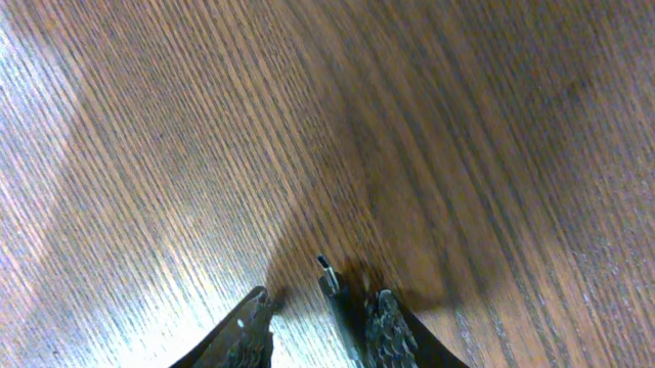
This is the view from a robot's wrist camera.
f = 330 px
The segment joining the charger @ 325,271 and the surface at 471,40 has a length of 7 cm.
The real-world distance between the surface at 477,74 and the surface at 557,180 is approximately 3 cm.
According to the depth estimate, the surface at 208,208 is 9 cm from the camera.
